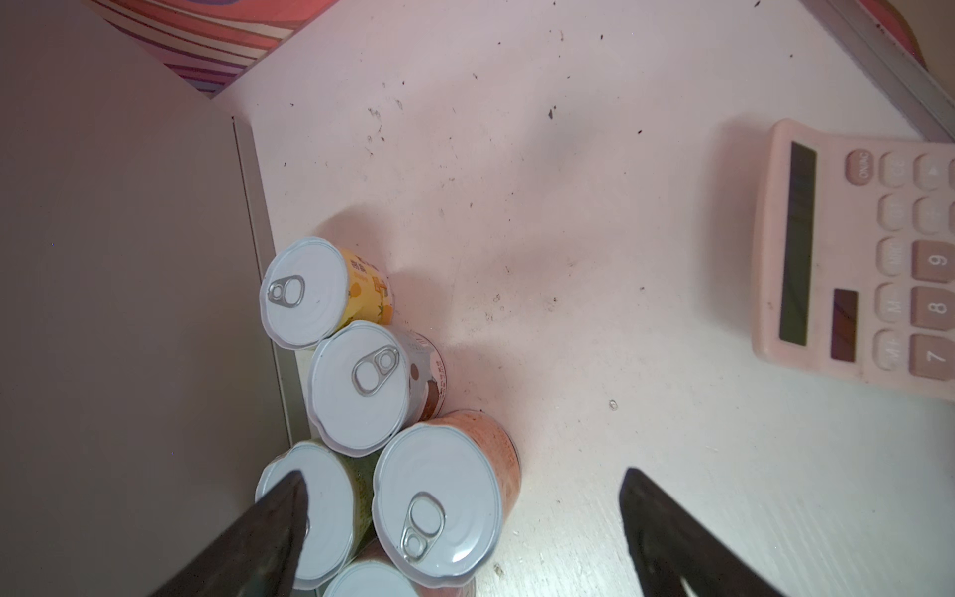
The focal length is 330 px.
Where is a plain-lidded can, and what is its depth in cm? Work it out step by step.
Position in the image: (376, 376)
Edge pixels: (340, 330), (400, 430)
Size in pixels = sqrt((400 - 340)**2 + (430 - 330)**2) = 117 px
Real size ~ 7.1 cm
Distance = focal length * real size / size in pixels = 330 * 7.1 / 117 = 20.0 cm
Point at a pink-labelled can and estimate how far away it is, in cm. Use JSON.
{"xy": [369, 577], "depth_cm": 18.3}
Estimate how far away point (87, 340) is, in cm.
17.8
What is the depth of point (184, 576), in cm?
6.2
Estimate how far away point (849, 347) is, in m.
0.163
